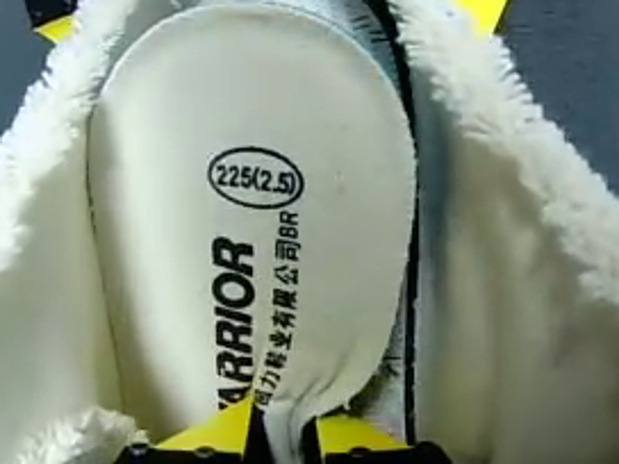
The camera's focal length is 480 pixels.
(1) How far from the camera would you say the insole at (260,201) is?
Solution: 0.081 meters
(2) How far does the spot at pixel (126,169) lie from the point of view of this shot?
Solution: 0.081 meters
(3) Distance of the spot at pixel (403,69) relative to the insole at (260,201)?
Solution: 0.033 meters
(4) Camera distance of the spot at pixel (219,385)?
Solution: 0.093 meters
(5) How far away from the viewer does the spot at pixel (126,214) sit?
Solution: 0.084 meters
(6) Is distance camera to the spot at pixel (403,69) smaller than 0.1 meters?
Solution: yes
